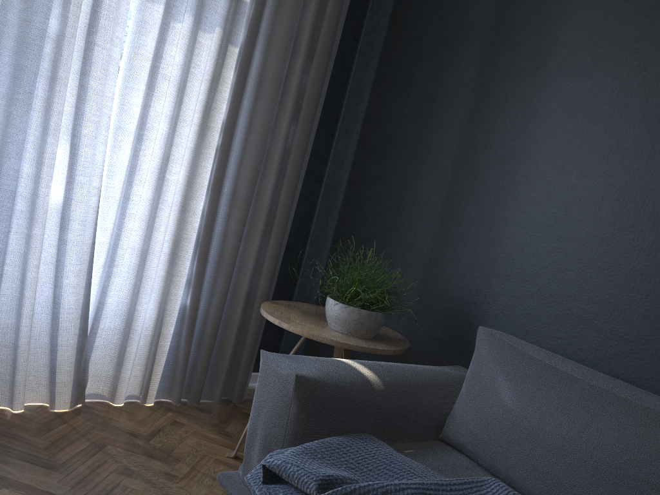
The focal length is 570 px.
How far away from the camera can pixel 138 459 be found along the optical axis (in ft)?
6.66

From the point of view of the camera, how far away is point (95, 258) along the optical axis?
89.4 inches

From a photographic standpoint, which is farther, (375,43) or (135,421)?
(375,43)

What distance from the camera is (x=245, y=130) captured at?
254 cm

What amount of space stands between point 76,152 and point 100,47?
388 mm

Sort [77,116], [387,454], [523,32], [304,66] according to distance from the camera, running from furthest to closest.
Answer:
[304,66], [523,32], [77,116], [387,454]

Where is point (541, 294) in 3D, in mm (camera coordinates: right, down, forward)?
(731, 132, 1978)

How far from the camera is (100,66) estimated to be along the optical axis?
207cm

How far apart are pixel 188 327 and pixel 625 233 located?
5.78 ft

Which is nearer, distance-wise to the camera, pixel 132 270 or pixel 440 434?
pixel 440 434

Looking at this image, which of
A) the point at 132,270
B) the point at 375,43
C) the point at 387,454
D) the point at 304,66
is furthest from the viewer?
the point at 375,43

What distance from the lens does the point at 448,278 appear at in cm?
230

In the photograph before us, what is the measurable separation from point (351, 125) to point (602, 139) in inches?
53.2

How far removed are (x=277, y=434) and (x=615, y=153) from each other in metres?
1.38

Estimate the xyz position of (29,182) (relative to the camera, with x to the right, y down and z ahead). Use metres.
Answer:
(-1.07, -0.27, 2.04)

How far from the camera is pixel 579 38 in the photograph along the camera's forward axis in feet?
6.60

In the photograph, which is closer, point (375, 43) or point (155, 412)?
point (155, 412)

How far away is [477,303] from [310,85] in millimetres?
1250

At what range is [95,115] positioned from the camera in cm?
210

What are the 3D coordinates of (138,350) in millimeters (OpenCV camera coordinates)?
(-825, 407, 2467)

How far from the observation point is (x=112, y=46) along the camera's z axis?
6.93 feet

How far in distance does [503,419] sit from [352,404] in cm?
42

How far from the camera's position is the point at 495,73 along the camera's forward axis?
227cm
